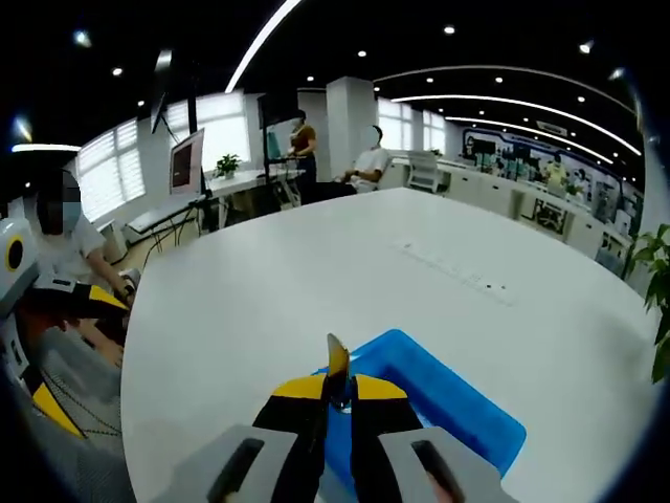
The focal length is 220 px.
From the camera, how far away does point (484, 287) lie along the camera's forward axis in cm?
32.4

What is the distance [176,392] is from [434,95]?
4936 millimetres

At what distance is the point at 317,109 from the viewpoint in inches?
135.95

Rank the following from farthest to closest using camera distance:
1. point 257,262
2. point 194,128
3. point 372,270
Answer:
point 194,128 → point 257,262 → point 372,270

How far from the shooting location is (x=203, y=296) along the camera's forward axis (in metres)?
0.342

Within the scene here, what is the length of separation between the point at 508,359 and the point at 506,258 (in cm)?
30.6

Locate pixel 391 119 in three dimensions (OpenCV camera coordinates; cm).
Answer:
(115.6, -320.6, 399.8)

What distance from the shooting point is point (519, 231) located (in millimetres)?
548

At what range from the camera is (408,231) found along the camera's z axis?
1.779ft

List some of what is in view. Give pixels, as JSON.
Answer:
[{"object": "tweezers", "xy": [335, 362]}]

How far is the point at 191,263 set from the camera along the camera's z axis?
0.456 meters

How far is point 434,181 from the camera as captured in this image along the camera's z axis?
2.227m

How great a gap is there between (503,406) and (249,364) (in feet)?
0.954

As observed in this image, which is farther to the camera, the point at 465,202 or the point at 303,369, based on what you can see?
the point at 465,202

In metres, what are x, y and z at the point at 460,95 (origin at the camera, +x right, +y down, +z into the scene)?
(2.232, -3.119, 2.683)

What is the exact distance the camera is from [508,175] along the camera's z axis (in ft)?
10.652

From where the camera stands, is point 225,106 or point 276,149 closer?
point 276,149

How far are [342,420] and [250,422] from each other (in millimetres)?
90
